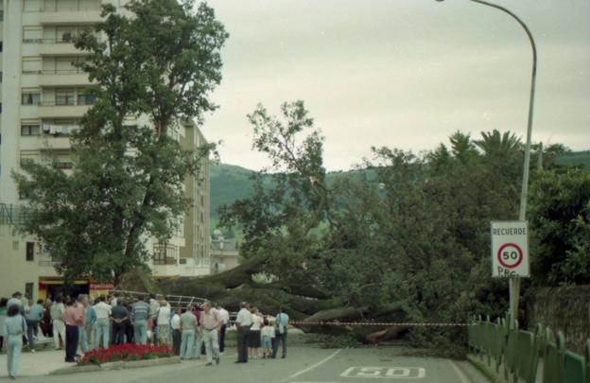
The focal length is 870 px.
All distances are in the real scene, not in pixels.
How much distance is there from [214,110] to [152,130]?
11.9ft

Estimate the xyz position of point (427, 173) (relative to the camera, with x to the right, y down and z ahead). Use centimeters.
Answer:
(561, -76, 3684)

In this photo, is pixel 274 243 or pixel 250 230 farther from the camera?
pixel 250 230

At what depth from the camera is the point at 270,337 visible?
98.1 feet

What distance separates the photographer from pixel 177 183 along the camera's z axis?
46.7m

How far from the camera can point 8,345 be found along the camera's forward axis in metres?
19.7

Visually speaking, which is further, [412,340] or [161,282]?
[161,282]

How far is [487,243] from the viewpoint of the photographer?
33562 mm

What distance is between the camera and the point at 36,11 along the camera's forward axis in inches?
2933

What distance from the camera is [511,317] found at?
19.5 metres

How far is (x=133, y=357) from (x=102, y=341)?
4029 mm

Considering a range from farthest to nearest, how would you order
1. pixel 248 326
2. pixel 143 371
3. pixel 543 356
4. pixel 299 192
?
pixel 299 192, pixel 248 326, pixel 143 371, pixel 543 356

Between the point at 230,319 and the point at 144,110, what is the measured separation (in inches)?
467

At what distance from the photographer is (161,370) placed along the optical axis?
876 inches

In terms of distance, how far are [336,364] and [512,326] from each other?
30.0 ft

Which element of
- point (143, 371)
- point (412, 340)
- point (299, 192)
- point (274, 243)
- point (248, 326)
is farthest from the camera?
point (299, 192)

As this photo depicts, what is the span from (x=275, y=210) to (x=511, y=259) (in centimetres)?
2886

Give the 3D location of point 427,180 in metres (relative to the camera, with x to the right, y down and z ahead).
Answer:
(5.46, -0.47, 35.84)

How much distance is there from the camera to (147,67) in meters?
45.4

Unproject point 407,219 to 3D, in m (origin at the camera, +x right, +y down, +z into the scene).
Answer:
(4.32, 1.09, 33.41)

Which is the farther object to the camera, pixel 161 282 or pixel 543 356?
pixel 161 282

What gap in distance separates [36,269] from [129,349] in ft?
144

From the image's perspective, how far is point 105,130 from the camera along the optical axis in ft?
153
